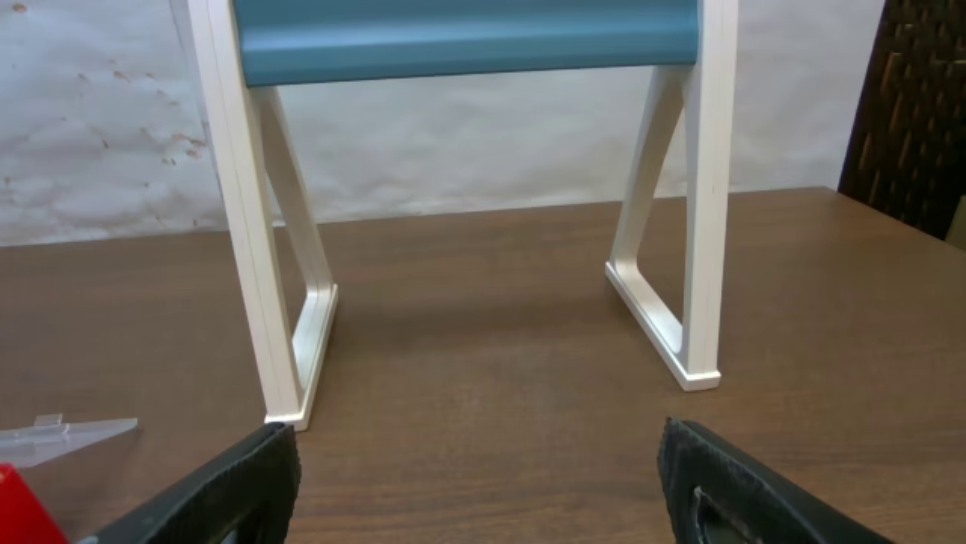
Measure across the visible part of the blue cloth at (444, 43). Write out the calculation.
True size ≈ 25.7 cm
Edges: (240, 43), (696, 43)
Apparent size = 696 − 240 = 456 px
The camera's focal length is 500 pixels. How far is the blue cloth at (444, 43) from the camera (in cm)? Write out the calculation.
Distance from the camera = focal length × true size ÷ apparent size = 500 × 25.7 ÷ 456 = 28.2 cm
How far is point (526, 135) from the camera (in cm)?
60.9
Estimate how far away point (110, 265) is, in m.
0.55
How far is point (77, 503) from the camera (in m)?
0.29
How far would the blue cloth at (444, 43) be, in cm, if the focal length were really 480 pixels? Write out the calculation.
Distance from the camera = focal length × true size ÷ apparent size = 480 × 25.7 ÷ 456 = 27.1 cm
